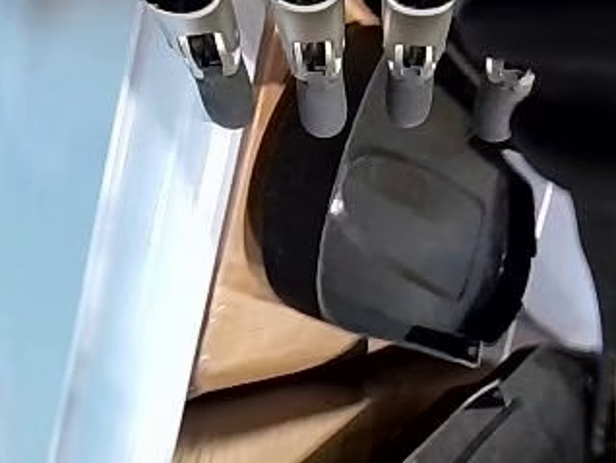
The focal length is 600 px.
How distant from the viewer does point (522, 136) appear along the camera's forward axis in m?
0.072

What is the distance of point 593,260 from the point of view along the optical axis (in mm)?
71

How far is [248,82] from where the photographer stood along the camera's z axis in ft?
0.501

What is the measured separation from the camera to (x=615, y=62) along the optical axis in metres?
0.054

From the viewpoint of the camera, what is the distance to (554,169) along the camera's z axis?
0.219 ft

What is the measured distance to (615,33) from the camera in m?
0.052

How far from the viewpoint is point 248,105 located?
0.172 meters

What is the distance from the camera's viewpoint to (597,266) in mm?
71
